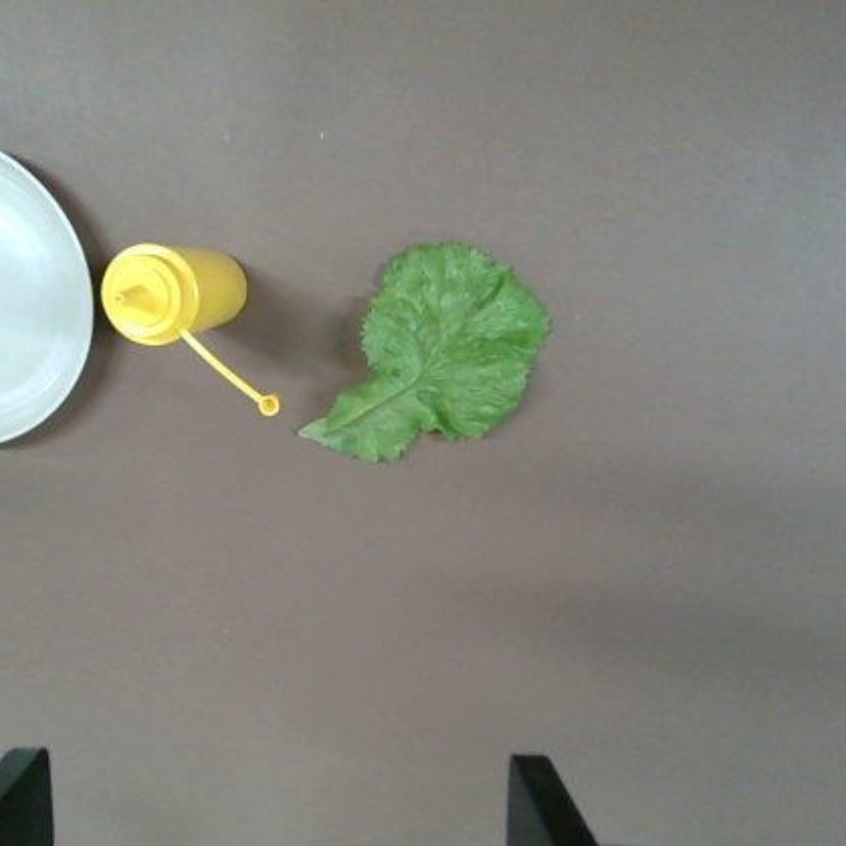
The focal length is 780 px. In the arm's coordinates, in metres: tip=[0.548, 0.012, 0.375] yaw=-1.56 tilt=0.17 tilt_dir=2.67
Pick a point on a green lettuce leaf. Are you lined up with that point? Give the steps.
Green lettuce leaf: pixel (441, 348)
Where the gripper would land: (358, 433)
Offset right in the picture ≈ 0.053 m
Offset up in the picture ≈ 0.056 m
Picture right, in the arm's axes = (cos(yaw), sin(yaw)) = (cos(-1.56), sin(-1.56)) = (0.011, -1.000)
Picture up, in the arm's axes = (-sin(yaw), cos(yaw)) = (1.000, 0.011)
Move = offset right × picture right + offset up × picture up = 0.053 × (0.011, -1.000) + 0.056 × (1.000, 0.011) = (0.057, -0.052) m
Goal = tip + move = (0.548, 0.012) + (0.057, -0.052) = (0.605, -0.040) m
Length of the move = √(0.057² + (-0.052)²) = 0.077 m
Lined up (within 0.02 m)? 0.077 ≥ 0.02, so no
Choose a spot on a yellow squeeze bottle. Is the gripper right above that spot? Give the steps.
Yellow squeeze bottle: pixel (168, 293)
Where the gripper would land: (358, 433)
Offset right in the picture ≈ -0.083 m
Offset up in the picture ≈ 0.094 m
Picture right, in the arm's axes = (cos(yaw), sin(yaw)) = (cos(-1.56), sin(-1.56)) = (0.011, -1.000)
Picture up, in the arm's axes = (-sin(yaw), cos(yaw)) = (1.000, 0.011)
Move = offset right × picture right + offset up × picture up = -0.083 × (0.011, -1.000) + 0.094 × (1.000, 0.011) = (0.093, 0.084) m
Goal = tip + move = (0.548, 0.012) + (0.093, 0.084) = (0.641, 0.096) m
Length of the move = √(0.093² + 0.084²) = 0.125 m
Lined up (within 0.02 m)? 0.125 ≥ 0.02, so no
